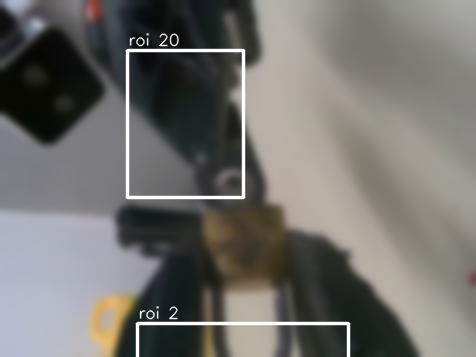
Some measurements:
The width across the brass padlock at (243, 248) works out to 2.3cm.
